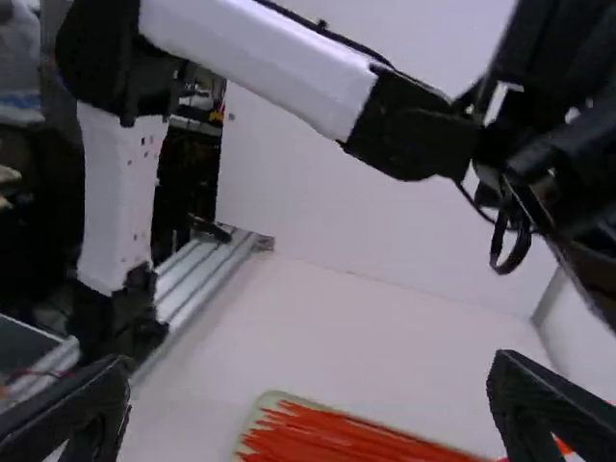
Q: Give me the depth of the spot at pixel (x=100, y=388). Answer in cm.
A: ~8.2 centimetres.
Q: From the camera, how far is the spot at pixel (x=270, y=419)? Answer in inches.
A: ~20.0 inches.
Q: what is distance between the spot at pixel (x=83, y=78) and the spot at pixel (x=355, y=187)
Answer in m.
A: ~0.596 metres.
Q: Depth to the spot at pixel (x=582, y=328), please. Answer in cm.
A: ~70.3 centimetres.
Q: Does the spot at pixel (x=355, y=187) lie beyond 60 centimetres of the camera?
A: Yes.
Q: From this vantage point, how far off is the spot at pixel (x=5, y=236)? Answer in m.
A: ~1.367 metres.
